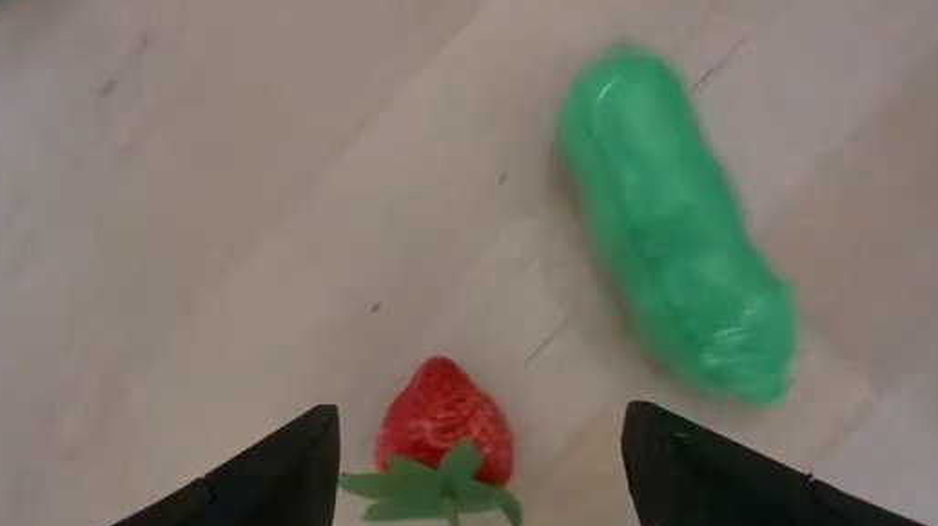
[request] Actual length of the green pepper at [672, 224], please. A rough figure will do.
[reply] approximately 86 millimetres
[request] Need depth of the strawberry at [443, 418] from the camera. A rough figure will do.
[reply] approximately 125 millimetres
